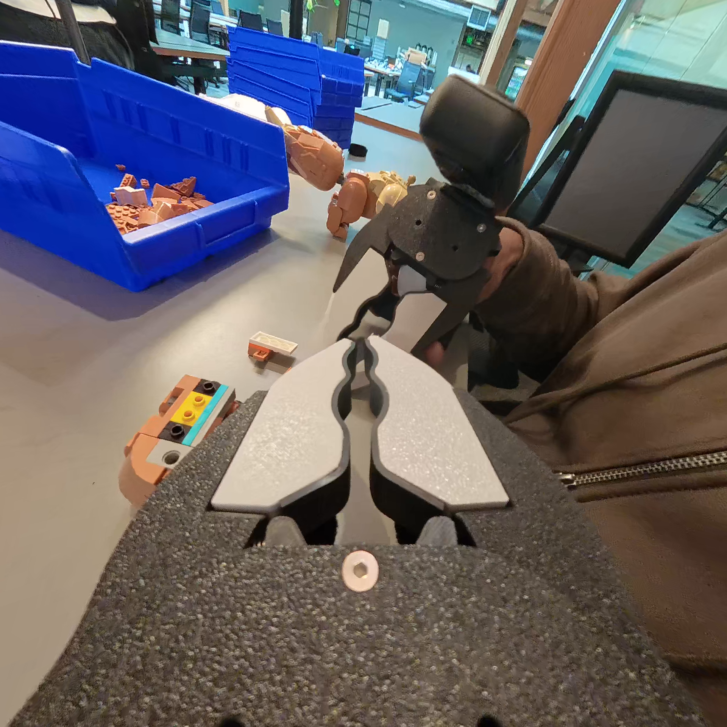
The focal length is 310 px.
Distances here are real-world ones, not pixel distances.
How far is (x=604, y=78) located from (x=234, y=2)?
547.5 cm

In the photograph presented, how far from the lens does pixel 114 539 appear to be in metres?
0.14

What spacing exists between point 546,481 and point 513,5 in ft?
21.24

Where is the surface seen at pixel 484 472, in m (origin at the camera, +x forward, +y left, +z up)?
(0.070, -0.028, -0.025)

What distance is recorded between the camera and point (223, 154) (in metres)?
0.35

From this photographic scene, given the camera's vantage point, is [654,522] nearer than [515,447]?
No

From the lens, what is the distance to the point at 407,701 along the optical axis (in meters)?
0.04

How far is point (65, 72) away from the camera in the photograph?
13.74 inches

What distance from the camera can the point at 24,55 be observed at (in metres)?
0.32

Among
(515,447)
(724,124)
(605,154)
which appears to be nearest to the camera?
(515,447)

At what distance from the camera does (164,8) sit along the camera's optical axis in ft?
12.51

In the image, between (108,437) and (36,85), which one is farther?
(36,85)

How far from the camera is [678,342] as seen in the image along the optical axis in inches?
7.46

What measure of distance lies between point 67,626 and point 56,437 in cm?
9.1

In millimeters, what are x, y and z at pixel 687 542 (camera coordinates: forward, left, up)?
(133, -141, -78)

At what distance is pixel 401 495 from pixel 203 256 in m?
0.31

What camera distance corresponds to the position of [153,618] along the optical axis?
0.146ft

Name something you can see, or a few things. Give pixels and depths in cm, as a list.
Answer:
- blue bin [236, 165]: 35.0 cm
